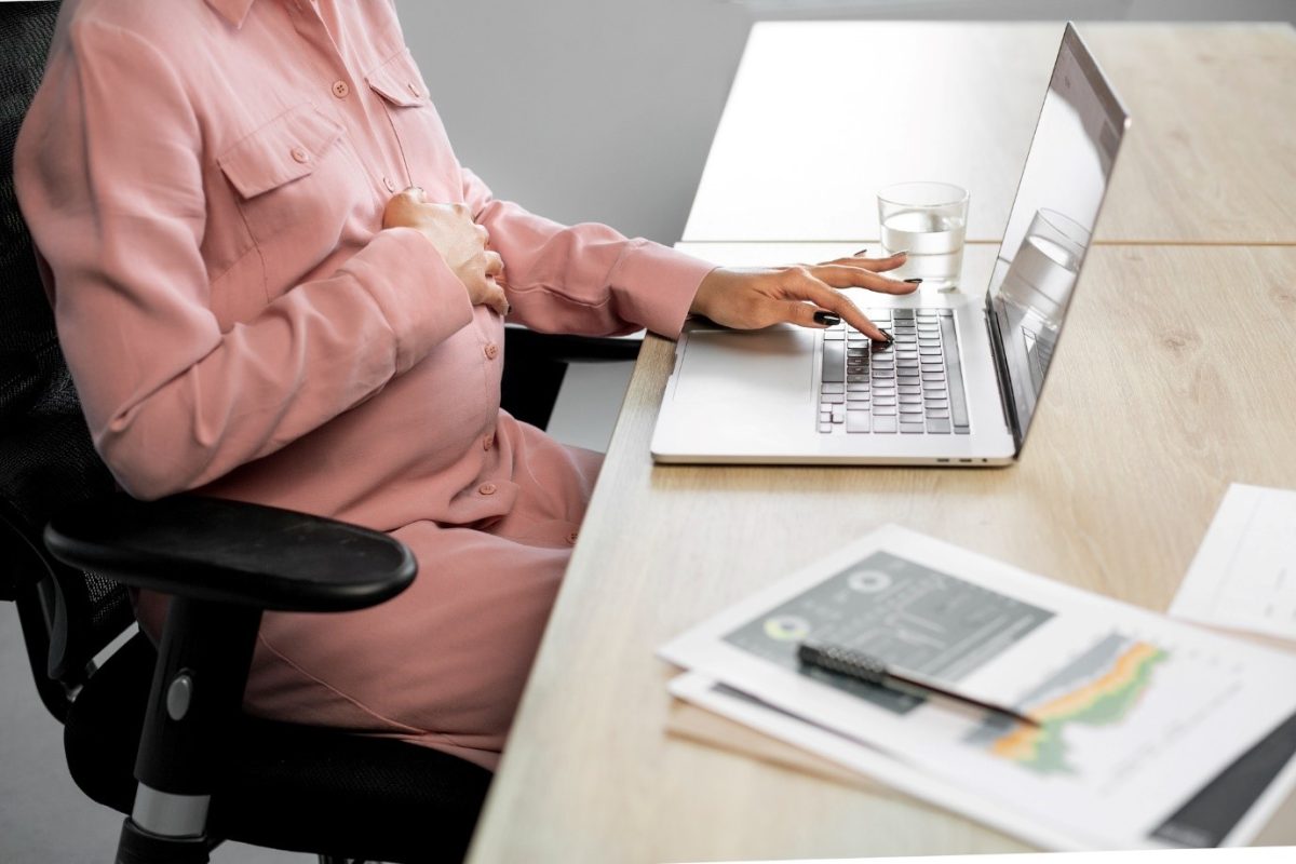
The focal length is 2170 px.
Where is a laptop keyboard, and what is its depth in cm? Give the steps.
Position in the image: (894, 377)
Edge pixels: (821, 388), (960, 368)
Span in the image = sqrt((960 - 821)**2 + (388 - 368)**2) = 140 px
Physical span ~ 9.9 cm
Depth = focal length * physical span / span in the image = 2170 * 9.9 / 140 = 153.4 cm
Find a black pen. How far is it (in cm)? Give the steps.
Position in the image: (890, 676)
Edge pixels: (797, 648), (1038, 723)
Span in the image = sqrt((1038 - 797)**2 + (723 - 648)**2) = 252 px
Physical span ~ 13.8 cm
Depth = focal length * physical span / span in the image = 2170 * 13.8 / 252 = 118.8 cm
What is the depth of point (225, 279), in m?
1.448
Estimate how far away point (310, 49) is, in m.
1.540
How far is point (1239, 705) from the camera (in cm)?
116.0
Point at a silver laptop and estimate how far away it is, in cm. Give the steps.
Position in the image: (935, 338)
Edge pixels: (656, 459), (1126, 124)
Span in the image = sqrt((1126 - 656)**2 + (459 - 124)**2) = 577 px
Physical span ~ 40.2 cm
Depth = focal length * physical span / span in the image = 2170 * 40.2 / 577 = 151.2 cm
